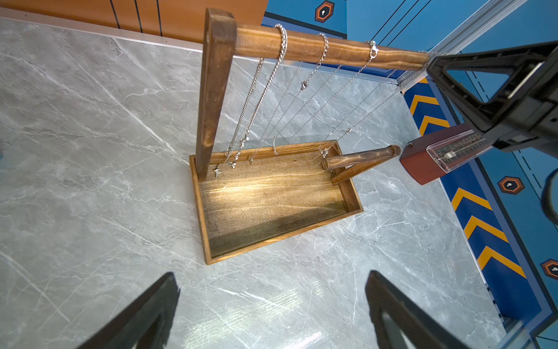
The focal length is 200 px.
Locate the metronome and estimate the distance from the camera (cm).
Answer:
(435, 160), 48.8 cm

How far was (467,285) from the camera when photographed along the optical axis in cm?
47.9

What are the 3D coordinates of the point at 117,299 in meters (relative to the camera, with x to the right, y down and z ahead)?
(-0.190, 0.148, 0.239)

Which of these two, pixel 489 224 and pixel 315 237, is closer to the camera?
pixel 315 237

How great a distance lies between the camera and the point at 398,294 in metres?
0.077

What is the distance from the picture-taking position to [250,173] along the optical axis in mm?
358

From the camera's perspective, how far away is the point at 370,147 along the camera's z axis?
1.691ft

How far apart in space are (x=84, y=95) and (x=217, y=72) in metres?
0.304

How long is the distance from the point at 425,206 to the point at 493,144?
40.0 cm

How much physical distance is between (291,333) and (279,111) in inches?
15.07

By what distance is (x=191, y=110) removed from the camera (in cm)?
35.9

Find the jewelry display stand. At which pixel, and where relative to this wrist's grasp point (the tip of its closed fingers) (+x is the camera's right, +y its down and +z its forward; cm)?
(272, 199), offset (-0.1, -0.2, 26.2)

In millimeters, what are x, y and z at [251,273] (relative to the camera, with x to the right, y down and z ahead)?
(-33, 150, 305)

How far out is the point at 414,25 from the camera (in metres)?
0.525

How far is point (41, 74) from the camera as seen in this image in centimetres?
28.8

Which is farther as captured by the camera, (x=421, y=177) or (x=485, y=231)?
(x=485, y=231)

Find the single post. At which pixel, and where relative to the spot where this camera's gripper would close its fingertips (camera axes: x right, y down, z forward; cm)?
(213,99), offset (-4.8, -10.5, 6.3)

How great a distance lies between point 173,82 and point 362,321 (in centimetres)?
53.3

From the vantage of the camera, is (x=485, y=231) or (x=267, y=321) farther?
(x=485, y=231)

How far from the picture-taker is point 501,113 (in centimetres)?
16.4
